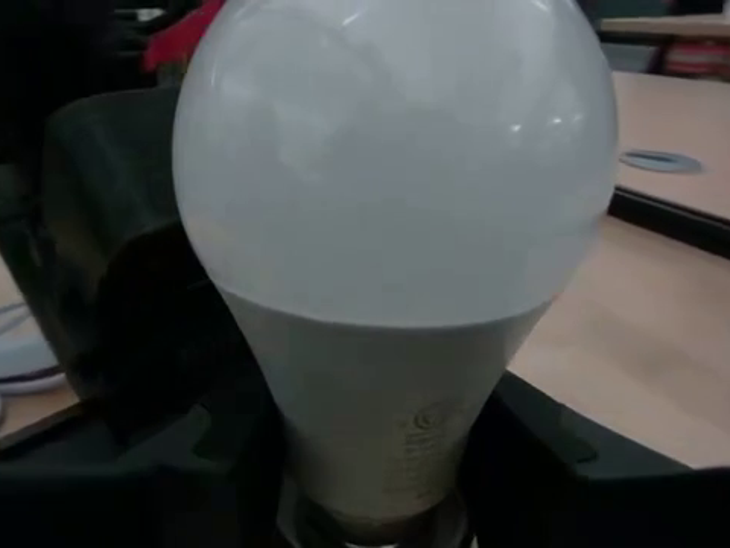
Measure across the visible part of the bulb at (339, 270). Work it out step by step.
True size ≈ 4.1 cm
Endpoints: (209, 270), (571, 270)
Apparent size = 571 - 209 = 362 px
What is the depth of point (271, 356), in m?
0.063
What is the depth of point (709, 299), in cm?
27.2
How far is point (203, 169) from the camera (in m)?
0.056
